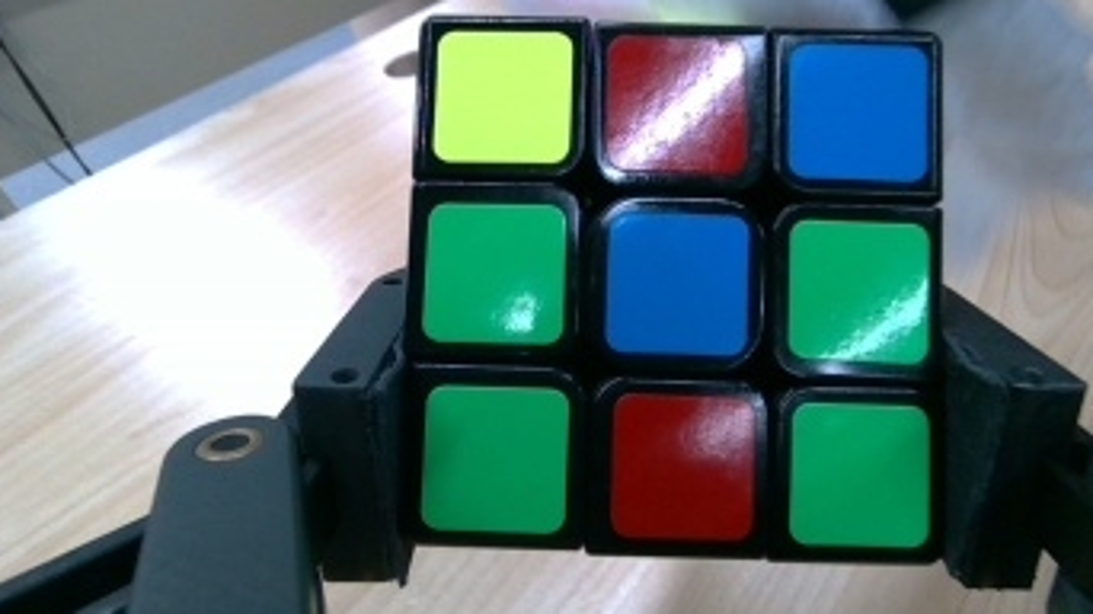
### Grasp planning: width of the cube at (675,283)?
The cube at (675,283): about 6.2 cm.

